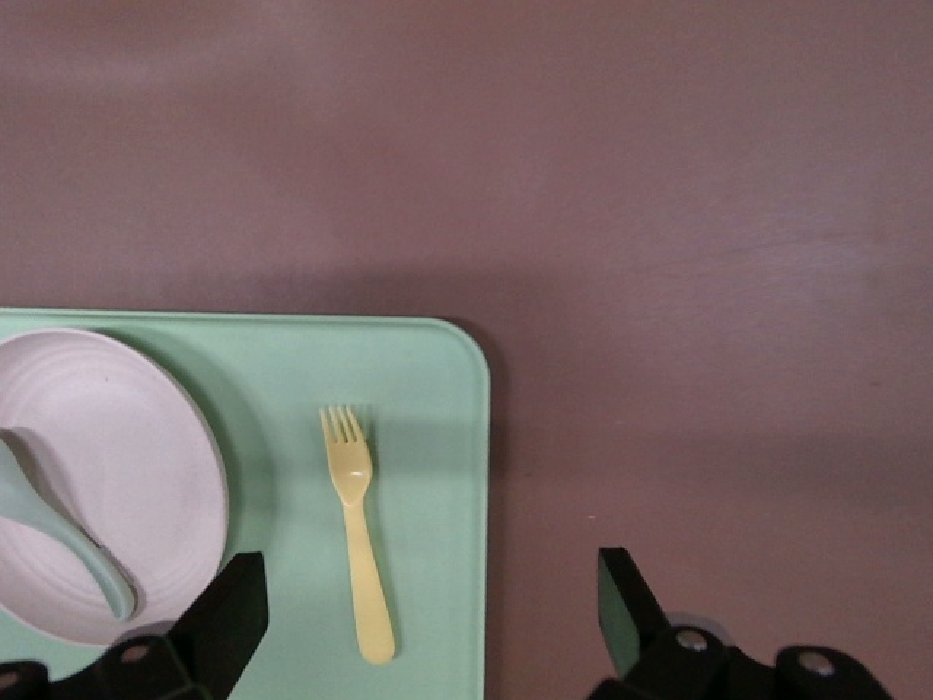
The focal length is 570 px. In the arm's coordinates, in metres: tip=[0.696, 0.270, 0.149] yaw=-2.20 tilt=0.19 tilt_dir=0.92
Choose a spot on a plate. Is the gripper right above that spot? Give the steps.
Plate: at (101, 452)
Going straight down, the gripper lands at: (500, 431)
Gap right in the image ≈ -0.247 m
Gap up in the image ≈ -0.020 m
Image right, in the arm's axes = (cos(yaw), sin(yaw)) = (cos(-2.20), sin(-2.20)) = (-0.589, -0.808)
Image up, in the arm's axes = (-sin(yaw), cos(yaw)) = (0.808, -0.589)
Move = gap right · image right + gap up · image up = -0.247 · (-0.589, -0.808) + (-0.020) · (0.808, -0.589) = (0.129, 0.211) m
Target = tip + move = (0.696, 0.270) + (0.129, 0.211) = (0.825, 0.481) m
Distance to move = √(0.129² + 0.211²) = 0.247 m
Lined up (within 0.02 m)? 0.247 ≥ 0.02, so no
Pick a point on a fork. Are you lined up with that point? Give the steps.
Fork: at (359, 538)
Going straight down, the gripper lands at: (500, 431)
Gap right in the image ≈ -0.082 m
Gap up in the image ≈ -0.064 m
Image right, in the arm's axes = (cos(yaw), sin(yaw)) = (cos(-2.20), sin(-2.20)) = (-0.589, -0.808)
Image up, in the arm's axes = (-sin(yaw), cos(yaw)) = (0.808, -0.589)
Move = gap right · image right + gap up · image up = -0.082 · (-0.589, -0.808) + (-0.064) · (0.808, -0.589) = (-0.003, 0.104) m
Target = tip + move = (0.696, 0.270) + (-0.003, 0.104) = (0.693, 0.374) m
Distance to move = √((-0.003)² + 0.104²) = 0.104 m
Lined up (within 0.02 m)? 0.104 ≥ 0.02, so no
